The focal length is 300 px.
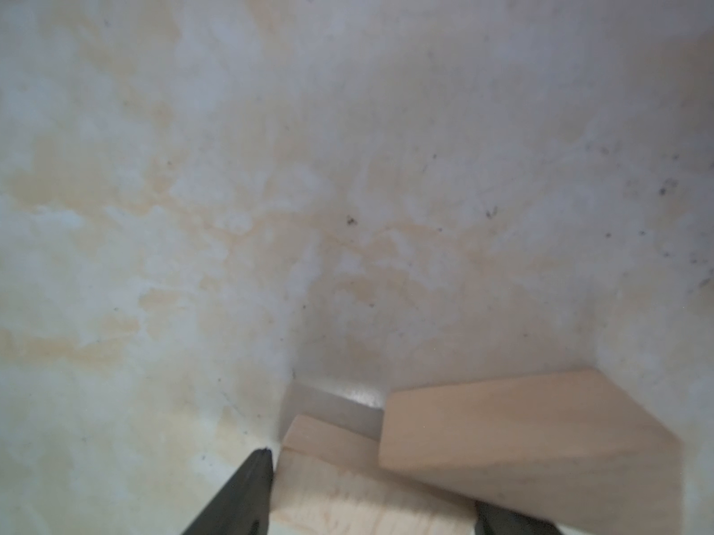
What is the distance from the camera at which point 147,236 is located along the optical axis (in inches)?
3.66

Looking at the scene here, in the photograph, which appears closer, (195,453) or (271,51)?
(271,51)

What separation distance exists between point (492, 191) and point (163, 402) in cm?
12.2

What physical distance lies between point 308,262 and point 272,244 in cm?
1.1

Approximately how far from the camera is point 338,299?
8.7 cm

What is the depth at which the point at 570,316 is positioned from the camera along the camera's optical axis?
0.248 feet

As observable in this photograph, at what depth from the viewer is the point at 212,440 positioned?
0.351 feet

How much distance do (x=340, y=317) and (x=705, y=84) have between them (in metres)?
0.097

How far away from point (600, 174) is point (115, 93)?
0.407 ft

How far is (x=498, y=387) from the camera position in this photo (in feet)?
0.262

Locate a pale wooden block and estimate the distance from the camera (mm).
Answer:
(359, 491), 76 mm

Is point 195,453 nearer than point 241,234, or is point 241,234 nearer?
point 241,234

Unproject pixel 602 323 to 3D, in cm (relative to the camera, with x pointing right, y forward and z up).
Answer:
(6.5, 7.5, -1.4)

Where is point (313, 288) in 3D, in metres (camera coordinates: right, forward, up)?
(-0.012, 0.087, -0.006)

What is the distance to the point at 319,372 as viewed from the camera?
0.304 ft

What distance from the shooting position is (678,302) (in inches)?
2.76

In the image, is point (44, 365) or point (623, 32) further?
point (44, 365)

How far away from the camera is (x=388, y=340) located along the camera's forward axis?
3.41 inches

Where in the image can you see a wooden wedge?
[526, 431]
